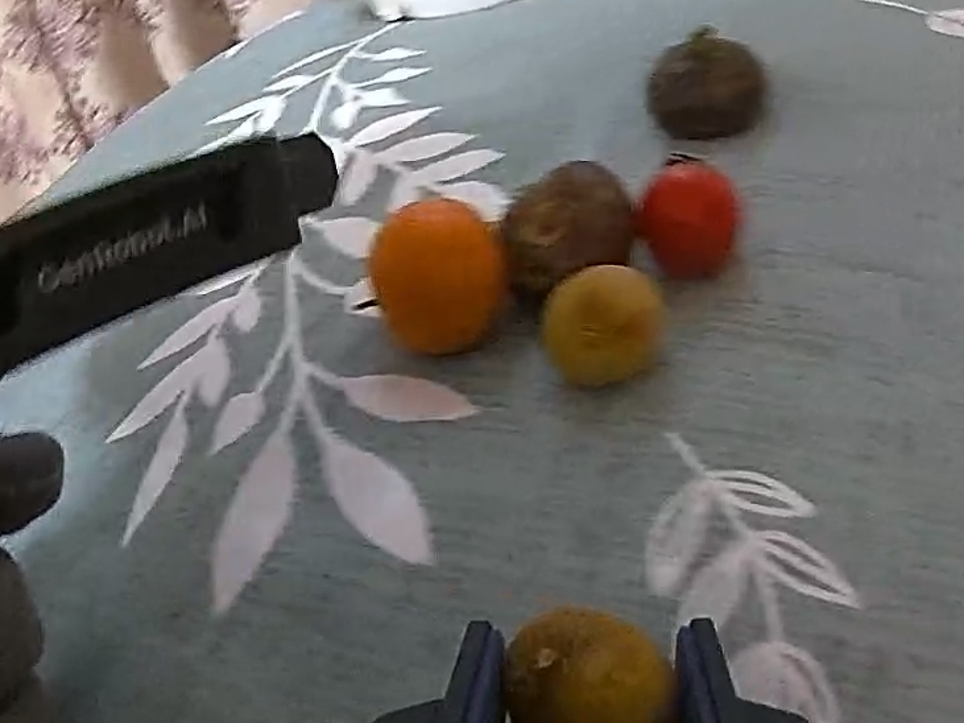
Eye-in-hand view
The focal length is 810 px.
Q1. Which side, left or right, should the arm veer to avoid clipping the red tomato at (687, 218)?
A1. Left

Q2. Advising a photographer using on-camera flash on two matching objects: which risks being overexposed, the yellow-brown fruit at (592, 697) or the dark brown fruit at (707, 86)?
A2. The yellow-brown fruit

